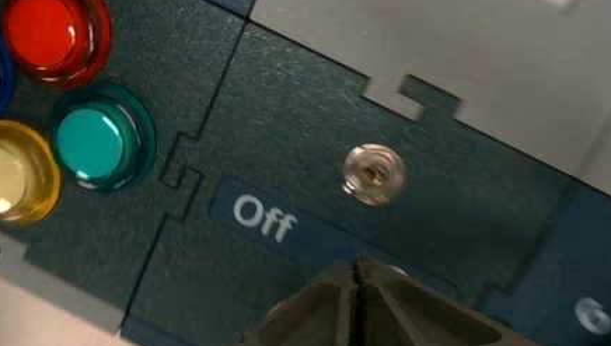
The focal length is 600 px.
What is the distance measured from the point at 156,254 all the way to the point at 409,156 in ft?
0.27

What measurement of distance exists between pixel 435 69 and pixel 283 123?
0.144ft

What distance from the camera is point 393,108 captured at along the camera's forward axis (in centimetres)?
16.2

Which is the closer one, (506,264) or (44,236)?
(506,264)

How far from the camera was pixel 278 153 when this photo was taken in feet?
0.56

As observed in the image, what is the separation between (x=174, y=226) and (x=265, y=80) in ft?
0.17

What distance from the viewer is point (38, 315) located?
29.5 cm

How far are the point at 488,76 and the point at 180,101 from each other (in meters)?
0.09

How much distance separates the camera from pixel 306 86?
0.16 m

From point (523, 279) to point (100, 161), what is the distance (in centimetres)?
12.4

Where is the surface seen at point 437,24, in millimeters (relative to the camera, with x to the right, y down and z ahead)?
(35, -39, 155)

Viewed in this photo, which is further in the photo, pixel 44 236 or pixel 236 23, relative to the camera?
pixel 44 236

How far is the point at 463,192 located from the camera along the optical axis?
0.16 metres

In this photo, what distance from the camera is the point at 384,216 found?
16.9cm

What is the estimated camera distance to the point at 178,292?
0.18 meters

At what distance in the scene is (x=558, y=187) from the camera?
0.524ft

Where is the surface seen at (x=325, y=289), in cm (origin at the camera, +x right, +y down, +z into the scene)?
(0.4, 2.2, 11.3)

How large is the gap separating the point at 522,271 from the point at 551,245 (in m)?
0.01

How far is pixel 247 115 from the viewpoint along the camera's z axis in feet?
0.55

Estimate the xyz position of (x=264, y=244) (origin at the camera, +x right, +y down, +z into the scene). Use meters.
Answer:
(-0.012, 0.021, 0.177)
